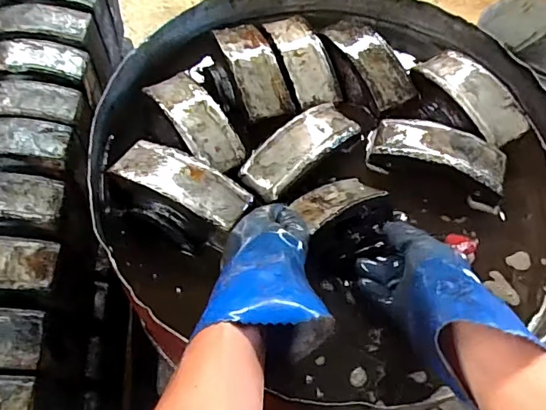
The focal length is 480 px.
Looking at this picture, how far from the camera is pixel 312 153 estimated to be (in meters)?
0.555

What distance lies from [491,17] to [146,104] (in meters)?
0.833

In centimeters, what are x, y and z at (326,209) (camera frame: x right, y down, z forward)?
(5.7, 0.5, 51.9)

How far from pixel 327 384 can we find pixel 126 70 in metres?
0.445

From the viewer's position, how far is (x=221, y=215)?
523 mm

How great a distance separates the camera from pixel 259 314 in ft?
1.170

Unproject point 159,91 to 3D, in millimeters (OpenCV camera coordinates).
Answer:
(-140, -141, 600)

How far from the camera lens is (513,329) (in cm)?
33.4

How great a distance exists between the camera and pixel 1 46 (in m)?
0.685

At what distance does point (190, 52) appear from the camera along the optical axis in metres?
0.697

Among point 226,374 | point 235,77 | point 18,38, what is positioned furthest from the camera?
point 18,38

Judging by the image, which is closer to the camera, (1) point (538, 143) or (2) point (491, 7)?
(1) point (538, 143)

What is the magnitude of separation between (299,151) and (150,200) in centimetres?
17.7

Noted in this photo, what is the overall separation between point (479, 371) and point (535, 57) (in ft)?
3.335

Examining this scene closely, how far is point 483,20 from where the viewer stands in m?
1.073

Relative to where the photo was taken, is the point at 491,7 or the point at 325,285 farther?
the point at 491,7

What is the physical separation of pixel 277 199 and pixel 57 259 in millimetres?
260

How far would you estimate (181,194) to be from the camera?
515 millimetres

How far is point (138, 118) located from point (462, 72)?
0.424 m

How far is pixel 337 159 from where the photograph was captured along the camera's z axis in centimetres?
60.8

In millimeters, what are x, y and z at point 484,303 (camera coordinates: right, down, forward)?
(156, 73, 358)

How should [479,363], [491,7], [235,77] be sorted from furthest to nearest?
[491,7] > [235,77] > [479,363]

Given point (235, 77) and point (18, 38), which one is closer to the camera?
point (235, 77)
